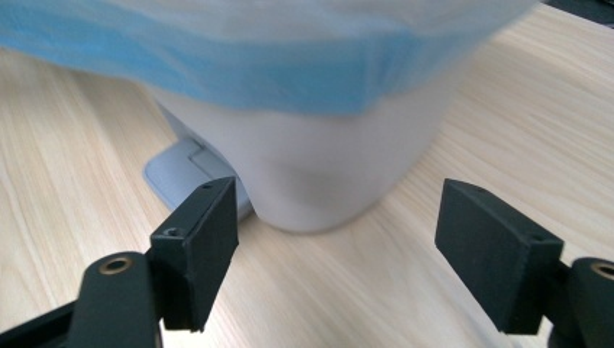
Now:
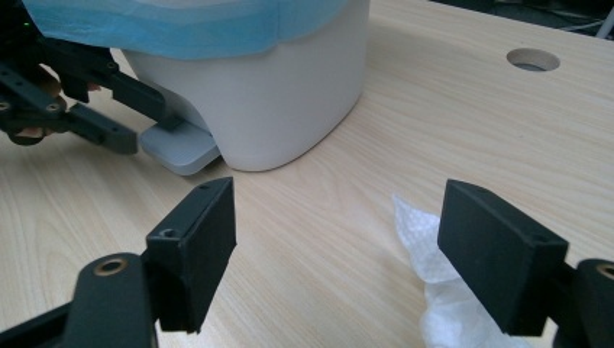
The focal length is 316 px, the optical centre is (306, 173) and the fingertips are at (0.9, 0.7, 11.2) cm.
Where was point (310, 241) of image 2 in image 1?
out of view
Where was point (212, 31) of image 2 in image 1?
[280, 79]
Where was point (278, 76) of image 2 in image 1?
[360, 135]
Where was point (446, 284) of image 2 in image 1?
out of view
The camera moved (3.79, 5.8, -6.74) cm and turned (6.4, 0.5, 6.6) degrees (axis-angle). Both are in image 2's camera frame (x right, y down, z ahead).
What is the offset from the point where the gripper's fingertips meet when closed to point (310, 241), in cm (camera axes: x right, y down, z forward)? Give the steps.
Match in image 1: out of view, so can't triangulate
Depth ≈ 21.0 cm
Right of the camera = (x - centre x) * depth / focal length = (310 - 306) * 21.0 / 316 = 0.3 cm
Down from the camera = (y - centre y) * depth / focal length = (241 - 173) * 21.0 / 316 = 4.5 cm
From the fingertips = (right, down, depth) - fingertips = (0.3, 4.5, 21.0) - (0.9, 0.7, 11.2) = (-0.6, 3.8, 9.8) cm
Is that point where the fingertips would close? no
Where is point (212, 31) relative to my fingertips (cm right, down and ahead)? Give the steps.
Match in image 1: (280, 79)
Lens distortion: small
Corrected for the turn = (280, 79) rotated by (-6.4, -0.5, -6.6) degrees = (270, 120)
Shift in y = 120 - 31 = 89 px
Pixels from centre = 120 - 173 = -53 px
Depth = (focal length * move down - pixels from centre * move ahead) / shift = (316 * 5.8 - (-53) * (-6.74)) / 89 = (1832.8 - 357.22) / 89 = 1475.58 / 89 = 16.6 cm
Right of the camera = (x - centre x) * depth / focal length = (212 - 306) * 16.6 / 316 = -4.9 cm
Down from the camera = (y - centre y) * depth / focal length = (31 - 173) * 16.6 / 316 = -7.5 cm
From the fingertips = (right, down, depth) - fingertips = (-4.9, -7.5, 16.6) - (0.9, 0.7, 11.2) = (-5.8, -8.2, 5.4) cm
Is that point where the fingertips would close? no
